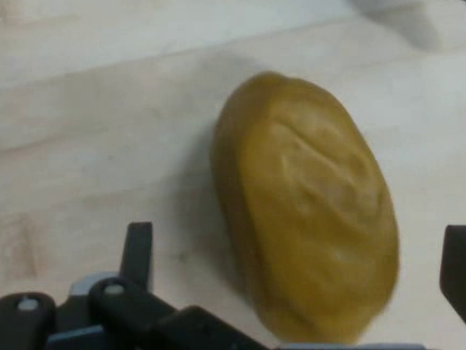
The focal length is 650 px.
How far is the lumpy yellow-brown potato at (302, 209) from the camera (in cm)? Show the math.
Physical size ~ 5.6 cm
Edge pixels: (227, 231), (386, 185)
Apparent size = sqrt((386 - 227)**2 + (231 - 185)**2) = 166 px
Depth = focal length * physical size / apparent size = 650 * 5.6 / 166 = 21.9 cm
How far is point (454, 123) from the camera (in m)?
0.281
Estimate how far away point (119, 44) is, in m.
0.273
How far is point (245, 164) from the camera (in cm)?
21.1
